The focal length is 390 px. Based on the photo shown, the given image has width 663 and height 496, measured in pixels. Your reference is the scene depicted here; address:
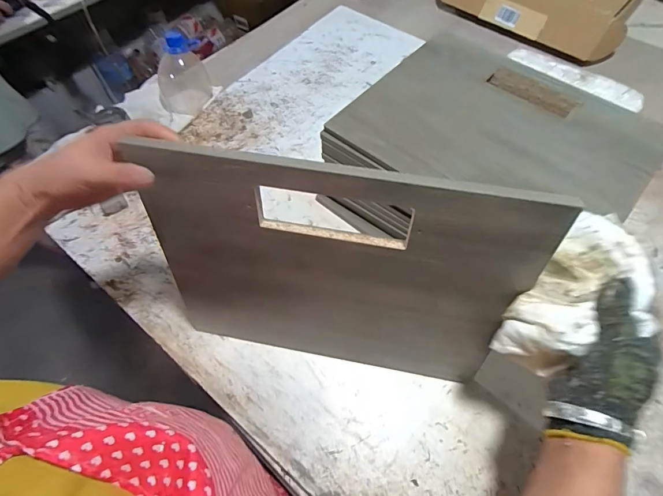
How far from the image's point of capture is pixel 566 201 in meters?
0.29

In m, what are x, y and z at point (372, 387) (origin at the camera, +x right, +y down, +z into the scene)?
(0.053, 0.183, 0.506)

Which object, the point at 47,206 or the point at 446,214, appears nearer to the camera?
the point at 446,214

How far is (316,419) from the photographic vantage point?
489 mm

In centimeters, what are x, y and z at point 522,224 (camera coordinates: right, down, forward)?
(15.2, -1.9, 30.7)

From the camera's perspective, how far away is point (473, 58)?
60.7 centimetres

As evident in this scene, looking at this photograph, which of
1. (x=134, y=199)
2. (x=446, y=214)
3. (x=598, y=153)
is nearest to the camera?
(x=446, y=214)

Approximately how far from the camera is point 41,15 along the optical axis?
1.13 m

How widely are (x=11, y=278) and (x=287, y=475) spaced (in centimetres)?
158.0

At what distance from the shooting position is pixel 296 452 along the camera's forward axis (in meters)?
0.47

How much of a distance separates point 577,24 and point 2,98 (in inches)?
48.41

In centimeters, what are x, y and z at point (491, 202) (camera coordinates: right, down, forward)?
(12.4, -3.5, 30.0)

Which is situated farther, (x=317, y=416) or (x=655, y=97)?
(x=655, y=97)

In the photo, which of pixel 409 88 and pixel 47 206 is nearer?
pixel 47 206

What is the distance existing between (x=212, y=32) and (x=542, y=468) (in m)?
1.89

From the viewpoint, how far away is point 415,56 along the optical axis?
2.055 feet

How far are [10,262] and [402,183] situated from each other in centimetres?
37.0

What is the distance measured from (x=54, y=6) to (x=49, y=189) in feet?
3.98

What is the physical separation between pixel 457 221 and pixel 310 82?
2.082 feet

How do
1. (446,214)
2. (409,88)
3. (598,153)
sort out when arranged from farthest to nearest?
(409,88)
(598,153)
(446,214)

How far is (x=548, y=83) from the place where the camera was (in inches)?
23.09

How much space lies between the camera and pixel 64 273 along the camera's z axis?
1.56 meters

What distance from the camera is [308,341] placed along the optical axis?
0.52 m
